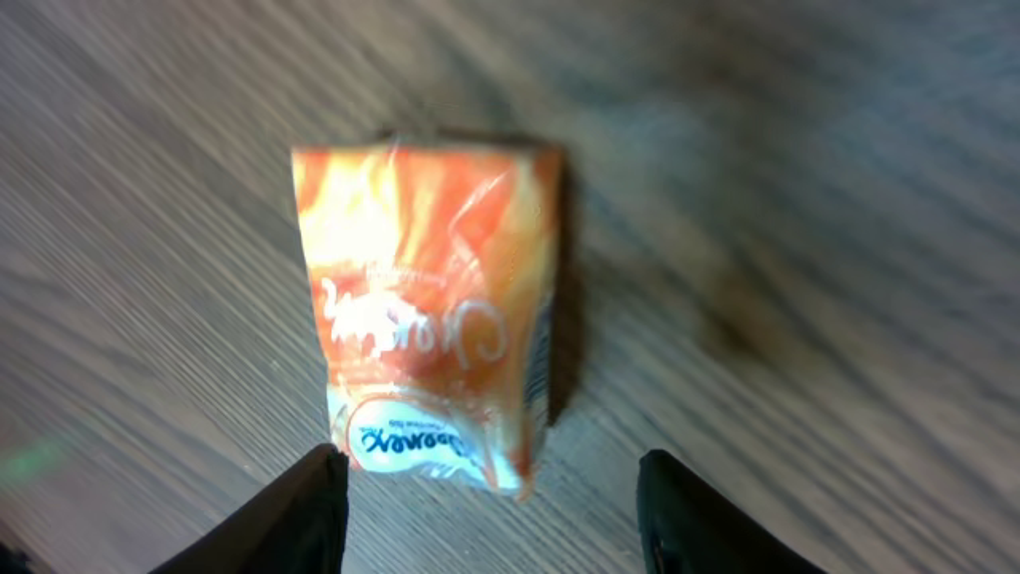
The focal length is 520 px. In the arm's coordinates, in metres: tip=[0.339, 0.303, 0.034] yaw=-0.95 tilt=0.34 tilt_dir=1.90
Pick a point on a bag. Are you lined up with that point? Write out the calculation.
Bag: at (431, 225)
Where the gripper would land: (522, 440)
Gap right in the image ≈ -0.019 m
Gap up in the image ≈ 0.043 m
Image right, in the arm's axes = (cos(yaw), sin(yaw)) = (cos(-0.95), sin(-0.95)) = (0.582, -0.813)
Image up, in the arm's axes = (-sin(yaw), cos(yaw)) = (0.813, 0.582)
Move = gap right × image right + gap up × image up = -0.019 × (0.582, -0.813) + 0.043 × (0.813, 0.582) = (0.024, 0.040) m
New position = tip + move = (0.339, 0.303) + (0.024, 0.040) = (0.363, 0.343) m
Distance to move = √(0.024² + 0.040²) = 0.047 m
Lined up (within 0.02 m)? 0.047 ≥ 0.02, so no
